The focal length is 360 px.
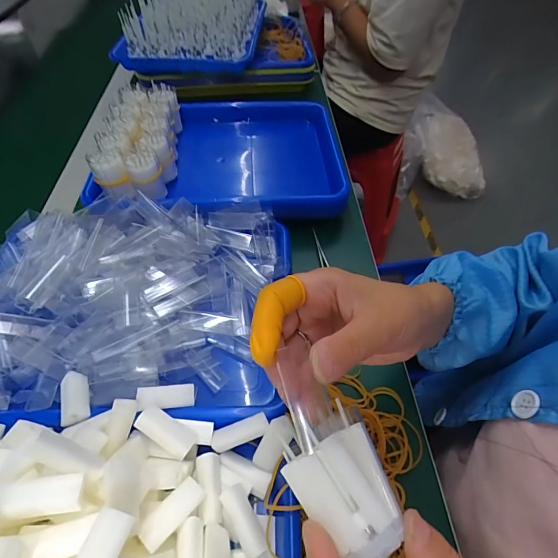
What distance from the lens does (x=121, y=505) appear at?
8.99 inches

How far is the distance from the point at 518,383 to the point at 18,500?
33.3 cm

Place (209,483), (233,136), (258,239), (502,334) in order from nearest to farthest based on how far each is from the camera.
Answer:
(209,483) → (502,334) → (258,239) → (233,136)

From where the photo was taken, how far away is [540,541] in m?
0.212

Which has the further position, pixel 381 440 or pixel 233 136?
pixel 233 136

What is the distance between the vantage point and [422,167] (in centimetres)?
168.5

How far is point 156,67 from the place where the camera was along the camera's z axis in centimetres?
70.1

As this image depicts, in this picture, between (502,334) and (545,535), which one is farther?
(502,334)

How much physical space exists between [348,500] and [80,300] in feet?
0.972

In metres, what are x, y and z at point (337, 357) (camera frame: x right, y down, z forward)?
(0.029, 0.039, 0.184)

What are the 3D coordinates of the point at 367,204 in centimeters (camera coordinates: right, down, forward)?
(32.4, -27.4, 133.3)

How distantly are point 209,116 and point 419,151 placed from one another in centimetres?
134.2

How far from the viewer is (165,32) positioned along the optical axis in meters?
0.693

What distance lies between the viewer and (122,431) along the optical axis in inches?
10.69

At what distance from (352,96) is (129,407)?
42.68 inches

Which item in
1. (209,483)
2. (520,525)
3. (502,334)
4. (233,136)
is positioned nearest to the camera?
(520,525)

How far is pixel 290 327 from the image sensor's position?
226 millimetres

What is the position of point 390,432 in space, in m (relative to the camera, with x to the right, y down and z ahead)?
(0.098, 0.135, 0.320)

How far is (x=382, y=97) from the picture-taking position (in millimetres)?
1046

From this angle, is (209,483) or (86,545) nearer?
(86,545)

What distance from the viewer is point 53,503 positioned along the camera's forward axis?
20.9 centimetres

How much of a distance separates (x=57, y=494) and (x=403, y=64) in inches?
40.85

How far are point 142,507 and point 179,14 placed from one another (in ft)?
2.786
